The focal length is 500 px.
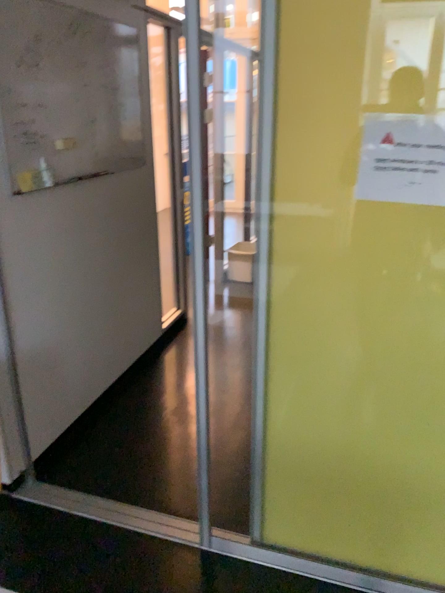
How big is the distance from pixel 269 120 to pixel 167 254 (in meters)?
2.29

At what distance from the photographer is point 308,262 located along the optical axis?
150 cm

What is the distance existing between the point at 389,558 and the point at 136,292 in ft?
6.76

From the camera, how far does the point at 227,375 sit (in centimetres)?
315

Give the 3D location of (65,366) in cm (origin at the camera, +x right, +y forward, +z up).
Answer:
(-78, 247, -38)

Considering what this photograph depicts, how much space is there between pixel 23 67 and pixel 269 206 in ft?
3.94

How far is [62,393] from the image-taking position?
8.11ft

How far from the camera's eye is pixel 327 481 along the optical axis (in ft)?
5.70

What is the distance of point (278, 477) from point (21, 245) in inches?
54.3

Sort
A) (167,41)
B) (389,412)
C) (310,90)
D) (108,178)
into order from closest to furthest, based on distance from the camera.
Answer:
(310,90), (389,412), (108,178), (167,41)

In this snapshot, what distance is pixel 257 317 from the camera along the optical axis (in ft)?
5.28

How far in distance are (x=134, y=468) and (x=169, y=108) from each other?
233 centimetres

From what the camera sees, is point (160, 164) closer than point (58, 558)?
No

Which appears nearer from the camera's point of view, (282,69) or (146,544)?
(282,69)

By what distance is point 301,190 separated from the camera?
1.44 metres

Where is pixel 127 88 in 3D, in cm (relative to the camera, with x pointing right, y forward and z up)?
(-52, 275, 112)

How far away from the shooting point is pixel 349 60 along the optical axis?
1.29 metres

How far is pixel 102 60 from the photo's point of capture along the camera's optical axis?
2465 mm

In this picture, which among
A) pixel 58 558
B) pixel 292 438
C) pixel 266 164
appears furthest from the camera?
pixel 58 558

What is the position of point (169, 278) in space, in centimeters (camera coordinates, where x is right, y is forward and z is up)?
(-39, 369, 9)

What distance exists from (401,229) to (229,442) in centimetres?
156

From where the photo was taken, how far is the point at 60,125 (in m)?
2.19

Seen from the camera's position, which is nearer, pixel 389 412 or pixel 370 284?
pixel 370 284
